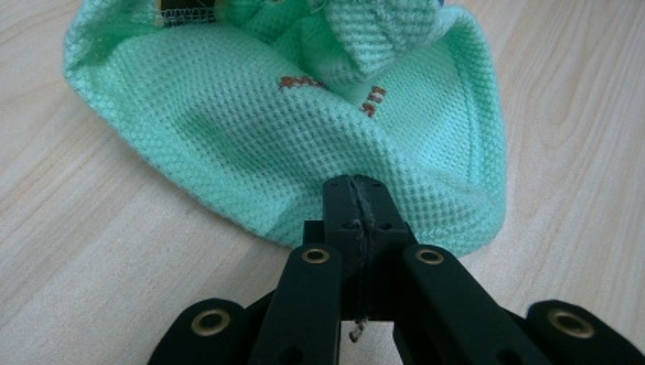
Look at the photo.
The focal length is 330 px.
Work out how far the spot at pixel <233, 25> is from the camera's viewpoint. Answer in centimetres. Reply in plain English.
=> The spot at pixel <233, 25> is at a depth of 11.5 cm.
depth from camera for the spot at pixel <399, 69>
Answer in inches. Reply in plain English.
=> In camera coordinates, the spot at pixel <399, 69> has a depth of 4.7 in.
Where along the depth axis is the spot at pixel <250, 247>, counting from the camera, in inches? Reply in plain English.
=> Seen from the camera, the spot at pixel <250, 247> lies at a depth of 3.9 in.
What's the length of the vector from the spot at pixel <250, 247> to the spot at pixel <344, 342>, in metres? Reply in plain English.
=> The real-world distance between the spot at pixel <250, 247> and the spot at pixel <344, 342> is approximately 0.038 m.
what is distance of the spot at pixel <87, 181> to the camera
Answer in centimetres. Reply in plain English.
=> The z-distance from the camera to the spot at pixel <87, 181> is 10.7 cm.
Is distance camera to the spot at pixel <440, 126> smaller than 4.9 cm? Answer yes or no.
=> no
